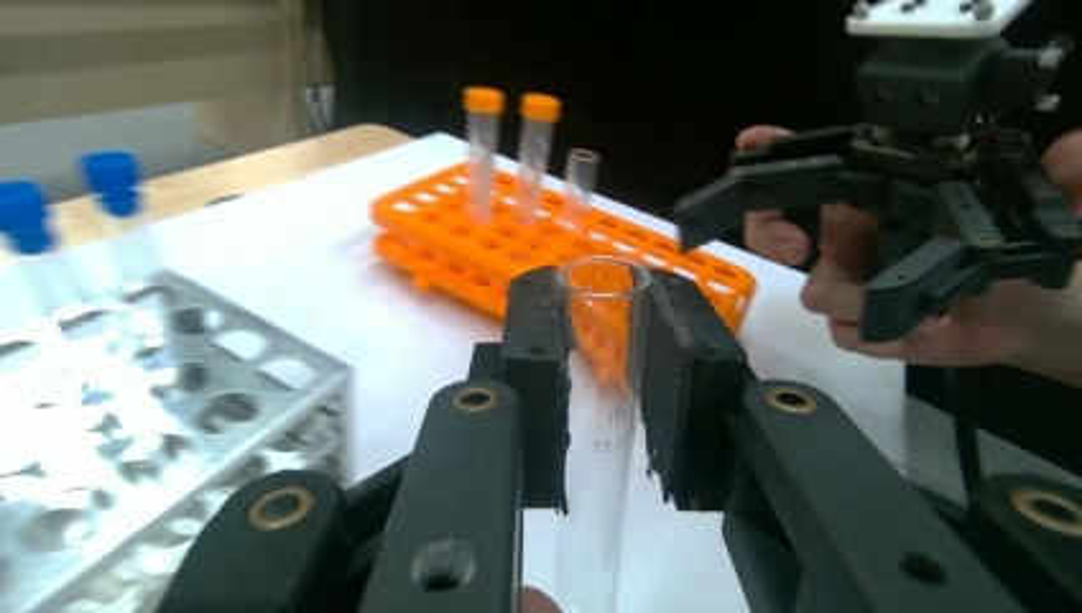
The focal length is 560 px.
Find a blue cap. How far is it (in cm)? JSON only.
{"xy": [111, 172], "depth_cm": 18.8}
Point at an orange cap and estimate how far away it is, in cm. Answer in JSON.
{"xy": [539, 105], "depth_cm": 33.6}
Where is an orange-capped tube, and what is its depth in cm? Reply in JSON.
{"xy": [483, 98], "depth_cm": 32.9}
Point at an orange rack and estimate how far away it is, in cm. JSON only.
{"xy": [463, 256], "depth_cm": 34.3}
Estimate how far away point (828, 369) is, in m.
0.38
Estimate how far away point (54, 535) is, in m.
0.14
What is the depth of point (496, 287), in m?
0.36
